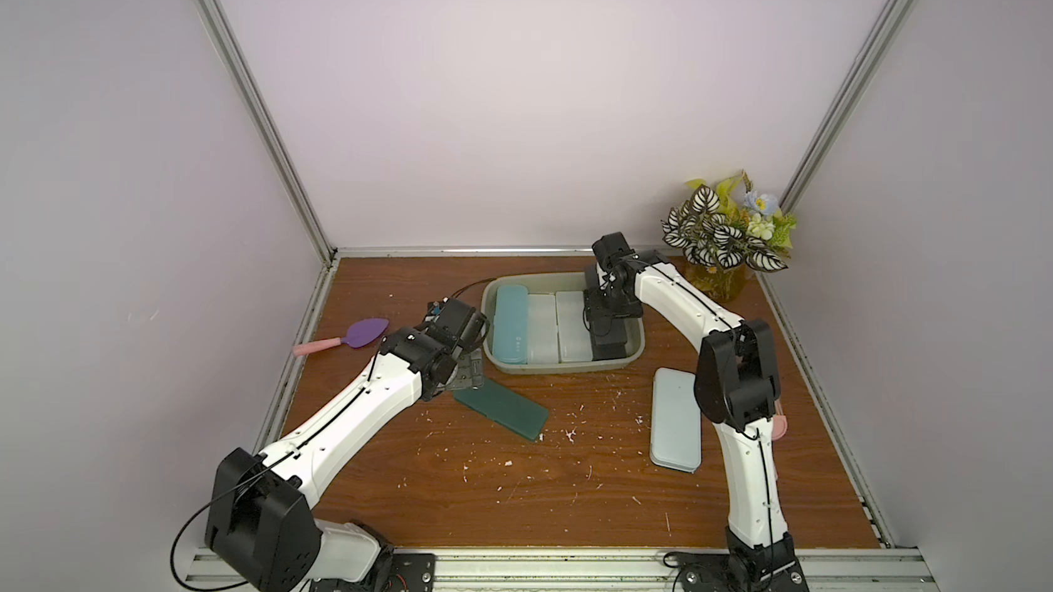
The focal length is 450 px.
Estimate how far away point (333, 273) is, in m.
1.228
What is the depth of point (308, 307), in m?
1.192
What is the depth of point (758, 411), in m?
0.616
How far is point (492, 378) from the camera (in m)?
0.981
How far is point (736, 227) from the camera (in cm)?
88.9
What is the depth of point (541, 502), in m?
0.834
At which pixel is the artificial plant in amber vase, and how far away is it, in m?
(724, 231), 0.889 m
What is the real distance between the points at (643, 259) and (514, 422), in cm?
41.4
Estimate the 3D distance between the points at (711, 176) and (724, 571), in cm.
81.4
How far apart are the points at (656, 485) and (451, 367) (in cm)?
50.2
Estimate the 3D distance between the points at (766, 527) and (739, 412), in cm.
18.8
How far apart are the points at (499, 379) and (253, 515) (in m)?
0.583
